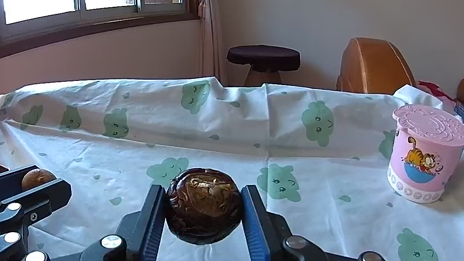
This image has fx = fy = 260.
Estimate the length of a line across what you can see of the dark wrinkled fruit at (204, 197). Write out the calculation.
Real size ≈ 3.6 cm
Endpoints: (204, 168), (204, 245)
Size in pixels = 245 - 168 = 77 px
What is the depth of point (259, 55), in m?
1.89
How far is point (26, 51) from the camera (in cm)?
104.6
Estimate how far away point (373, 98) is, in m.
0.33
